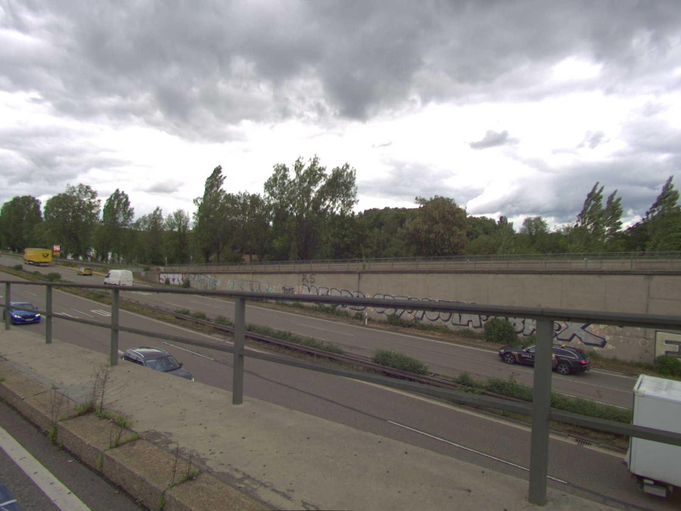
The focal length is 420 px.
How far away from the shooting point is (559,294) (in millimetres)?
30792

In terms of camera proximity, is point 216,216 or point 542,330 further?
point 216,216

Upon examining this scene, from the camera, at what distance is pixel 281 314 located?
141 feet

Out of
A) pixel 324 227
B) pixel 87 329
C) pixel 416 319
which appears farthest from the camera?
pixel 324 227

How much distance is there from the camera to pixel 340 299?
139 feet

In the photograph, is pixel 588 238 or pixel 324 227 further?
pixel 324 227

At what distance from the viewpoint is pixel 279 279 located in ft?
158

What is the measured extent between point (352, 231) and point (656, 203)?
97.0 feet

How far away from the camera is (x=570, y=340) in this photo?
1198 inches

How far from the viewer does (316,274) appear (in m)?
44.6

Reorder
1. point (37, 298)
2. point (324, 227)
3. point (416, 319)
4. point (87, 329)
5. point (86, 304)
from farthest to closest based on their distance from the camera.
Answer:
point (324, 227) → point (37, 298) → point (86, 304) → point (416, 319) → point (87, 329)

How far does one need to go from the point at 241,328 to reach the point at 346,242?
25.5 meters

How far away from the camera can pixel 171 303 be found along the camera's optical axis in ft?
154

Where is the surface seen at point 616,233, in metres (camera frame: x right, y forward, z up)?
(26.59, 43.24, 2.13)

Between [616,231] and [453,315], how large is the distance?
70.0 feet

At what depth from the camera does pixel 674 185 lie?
36514 millimetres

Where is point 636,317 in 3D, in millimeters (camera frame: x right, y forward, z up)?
(18582, 28209, -3762)

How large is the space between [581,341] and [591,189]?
16.3 meters

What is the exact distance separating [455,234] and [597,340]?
743 inches

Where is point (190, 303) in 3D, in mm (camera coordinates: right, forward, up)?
(-17349, 48079, -5377)

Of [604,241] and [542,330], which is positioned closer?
[542,330]

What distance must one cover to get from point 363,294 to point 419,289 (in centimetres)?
588

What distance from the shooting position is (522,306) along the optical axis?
3224cm
